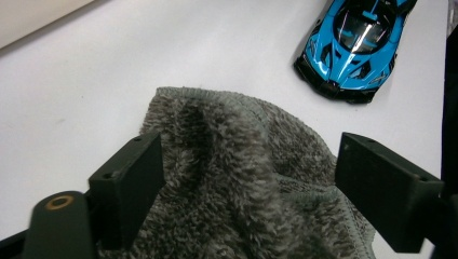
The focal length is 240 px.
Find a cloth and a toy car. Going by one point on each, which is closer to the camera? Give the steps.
Cloth: pixel (250, 203), depth ≈ 8.1 cm
Toy car: pixel (344, 63), depth ≈ 17.6 cm
Compare the depths: 8.1 < 17.6
Answer: cloth
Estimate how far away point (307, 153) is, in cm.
14.3
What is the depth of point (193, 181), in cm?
12.0
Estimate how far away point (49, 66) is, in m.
0.180
